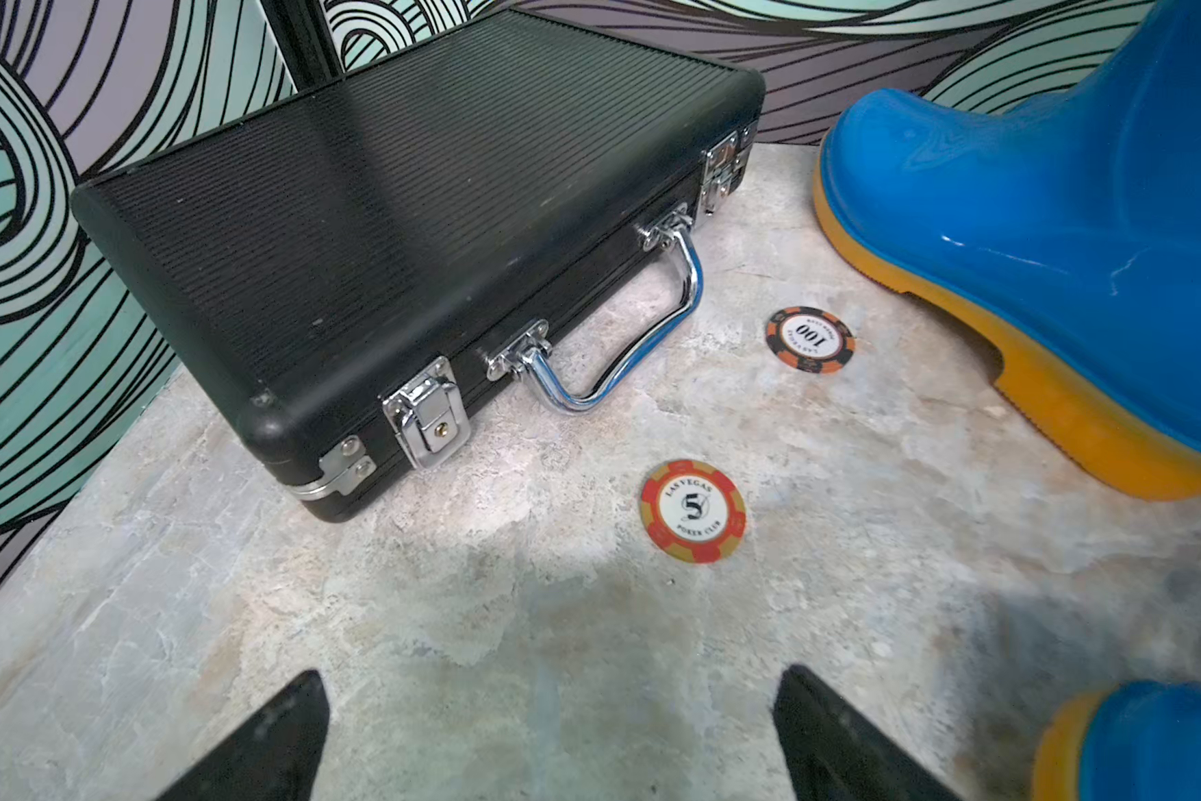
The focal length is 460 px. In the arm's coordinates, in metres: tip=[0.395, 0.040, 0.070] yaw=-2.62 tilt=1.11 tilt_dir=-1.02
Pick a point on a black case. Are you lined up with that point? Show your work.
Black case: pixel (401, 234)
Where the gripper would land if lowered vertically: (564, 718)
Offset right in the picture ≈ -0.060 m
Offset up in the picture ≈ 0.149 m
Picture right, in the arm's axes = (cos(yaw), sin(yaw)) = (cos(-2.62), sin(-2.62)) = (-0.867, -0.498)
Picture up, in the arm's axes = (-sin(yaw), cos(yaw)) = (0.498, -0.867)
Move = offset right × picture right + offset up × picture up = -0.060 × (-0.867, -0.498) + 0.149 × (0.498, -0.867) = (0.126, -0.099) m
Target = tip + move = (0.395, 0.040) + (0.126, -0.099) = (0.521, -0.059) m
Distance to move = √(0.126² + (-0.099)²) = 0.160 m
Lined up (within 0.02 m)? 0.160 ≥ 0.02, so no
